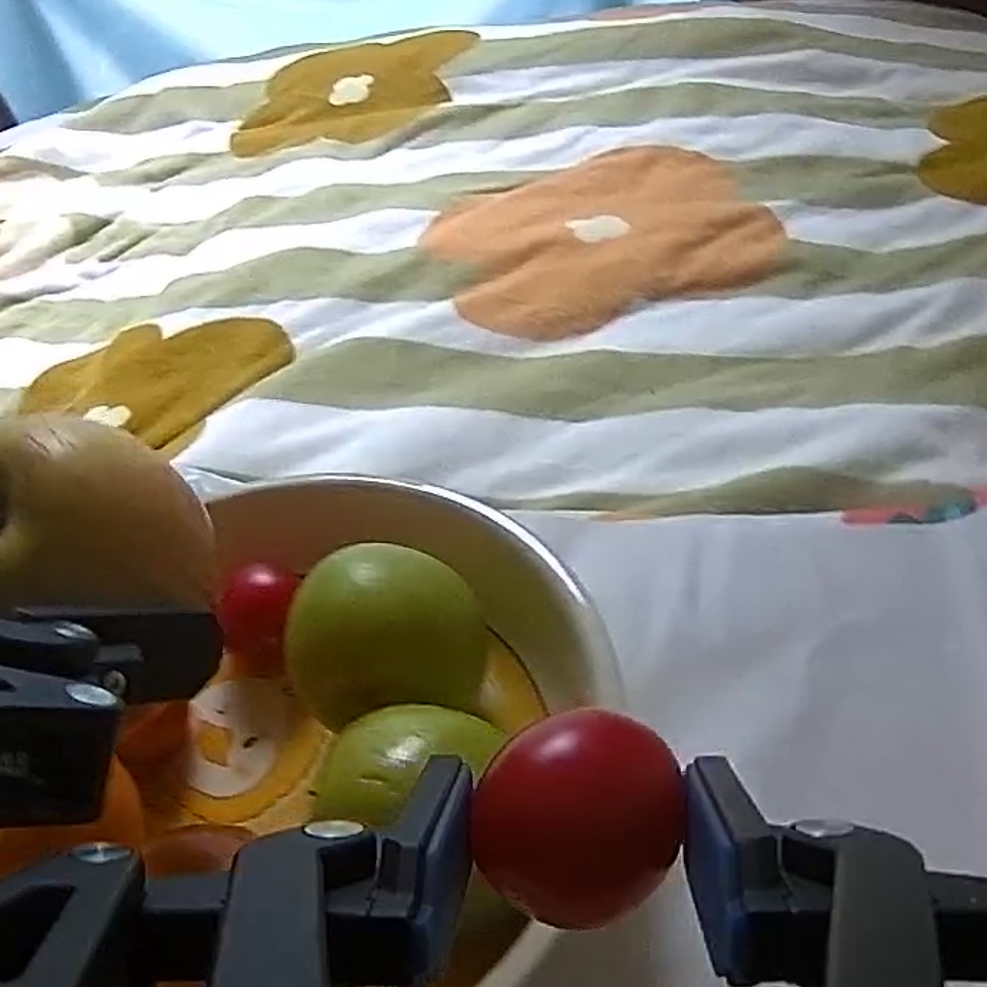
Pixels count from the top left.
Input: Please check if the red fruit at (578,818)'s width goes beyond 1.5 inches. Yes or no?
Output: no
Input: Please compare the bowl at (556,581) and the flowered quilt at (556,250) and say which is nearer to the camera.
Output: the bowl
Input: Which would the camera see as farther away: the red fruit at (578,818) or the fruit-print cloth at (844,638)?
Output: the fruit-print cloth
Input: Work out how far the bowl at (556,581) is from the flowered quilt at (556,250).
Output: approximately 23 inches
